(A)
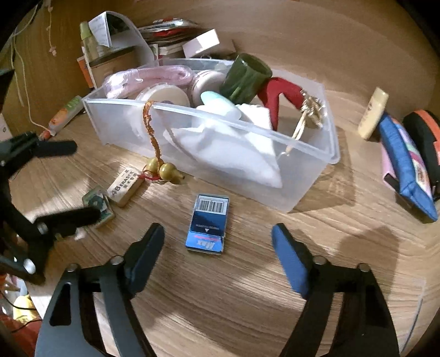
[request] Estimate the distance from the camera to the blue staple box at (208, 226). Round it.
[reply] 0.12 m
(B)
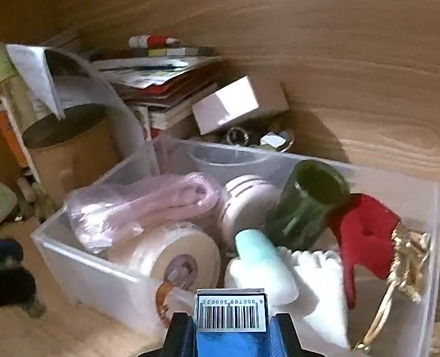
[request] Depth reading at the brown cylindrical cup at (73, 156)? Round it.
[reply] 0.31 m
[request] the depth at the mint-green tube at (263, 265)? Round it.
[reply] 0.20 m
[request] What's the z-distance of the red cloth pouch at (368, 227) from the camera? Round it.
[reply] 0.19 m
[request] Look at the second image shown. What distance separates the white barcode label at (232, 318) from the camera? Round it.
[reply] 0.12 m
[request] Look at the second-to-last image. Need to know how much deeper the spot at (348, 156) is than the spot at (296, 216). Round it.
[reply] 0.05 m
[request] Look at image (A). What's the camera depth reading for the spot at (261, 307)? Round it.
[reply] 0.09 m
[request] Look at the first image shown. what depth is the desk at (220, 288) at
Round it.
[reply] 0.10 m
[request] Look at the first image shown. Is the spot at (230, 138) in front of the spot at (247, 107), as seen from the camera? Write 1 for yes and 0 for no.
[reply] 1
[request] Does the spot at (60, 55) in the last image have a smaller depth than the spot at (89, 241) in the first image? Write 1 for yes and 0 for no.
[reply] 0
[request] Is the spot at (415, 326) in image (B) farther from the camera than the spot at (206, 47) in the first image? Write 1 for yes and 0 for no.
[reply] 0
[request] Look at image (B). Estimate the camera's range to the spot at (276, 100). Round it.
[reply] 0.35 m
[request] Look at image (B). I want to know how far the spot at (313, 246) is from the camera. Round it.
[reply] 0.23 m
